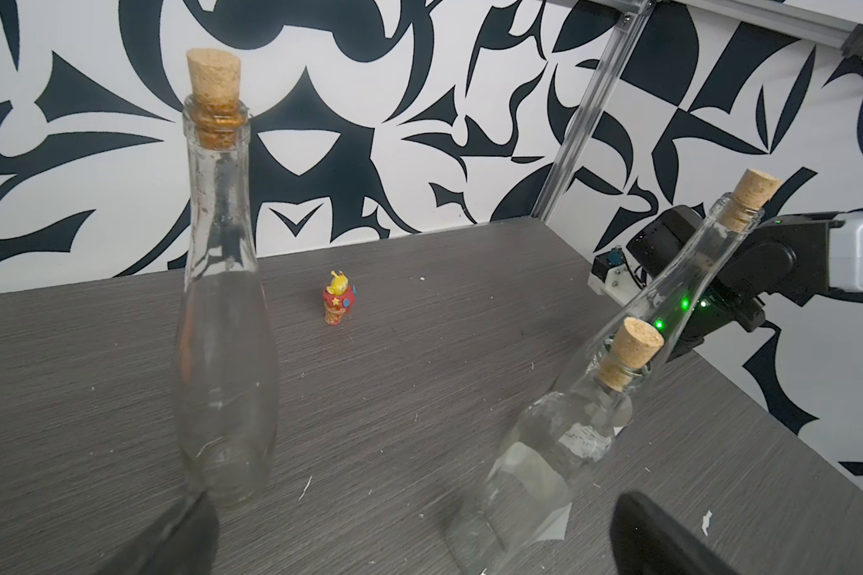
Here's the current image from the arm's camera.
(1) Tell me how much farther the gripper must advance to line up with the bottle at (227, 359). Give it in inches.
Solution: 6.0 in
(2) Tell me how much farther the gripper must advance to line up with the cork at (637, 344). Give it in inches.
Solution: 4.9 in
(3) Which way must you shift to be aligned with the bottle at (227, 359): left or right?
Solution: left
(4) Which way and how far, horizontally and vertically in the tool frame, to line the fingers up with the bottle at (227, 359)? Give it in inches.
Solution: left by 4.5 in and down by 2.9 in
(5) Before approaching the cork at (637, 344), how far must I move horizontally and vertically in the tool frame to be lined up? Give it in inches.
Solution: right by 4.9 in and down by 1.7 in
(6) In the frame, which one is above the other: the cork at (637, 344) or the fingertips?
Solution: the cork at (637, 344)
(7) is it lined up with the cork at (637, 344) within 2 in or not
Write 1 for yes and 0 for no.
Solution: 0
